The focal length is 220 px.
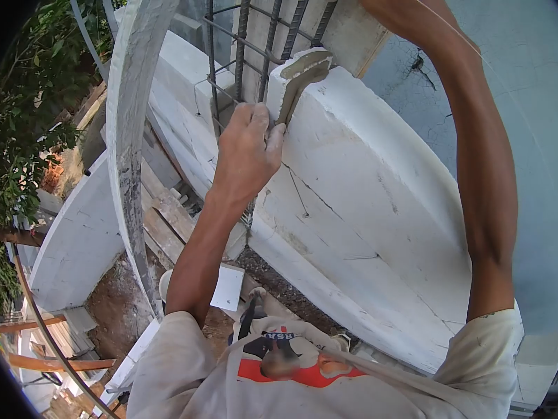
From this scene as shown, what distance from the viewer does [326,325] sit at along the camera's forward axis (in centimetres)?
296.0

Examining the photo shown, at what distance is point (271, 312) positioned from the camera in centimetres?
133.5

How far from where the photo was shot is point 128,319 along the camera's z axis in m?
2.746

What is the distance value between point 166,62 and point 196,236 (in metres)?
0.545

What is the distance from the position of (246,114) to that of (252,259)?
2.979m

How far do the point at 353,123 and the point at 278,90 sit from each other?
0.098 metres

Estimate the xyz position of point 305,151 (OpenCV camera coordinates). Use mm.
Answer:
(42, -94, 337)

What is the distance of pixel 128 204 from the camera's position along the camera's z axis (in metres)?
0.248

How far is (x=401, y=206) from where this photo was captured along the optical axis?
0.847ft

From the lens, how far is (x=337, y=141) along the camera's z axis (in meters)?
0.263

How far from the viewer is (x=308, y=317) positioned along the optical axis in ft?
9.548

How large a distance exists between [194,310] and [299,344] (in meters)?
0.186

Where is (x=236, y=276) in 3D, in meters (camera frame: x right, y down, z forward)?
(-0.256, 0.395, 1.216)

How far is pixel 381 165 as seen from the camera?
23.4 centimetres

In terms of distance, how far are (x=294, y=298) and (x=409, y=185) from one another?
314.0cm

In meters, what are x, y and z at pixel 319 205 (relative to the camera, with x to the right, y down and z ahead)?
(0.085, -0.007, 0.443)

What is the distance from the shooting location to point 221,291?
3.957 feet

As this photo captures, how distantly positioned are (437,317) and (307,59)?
24.98 inches
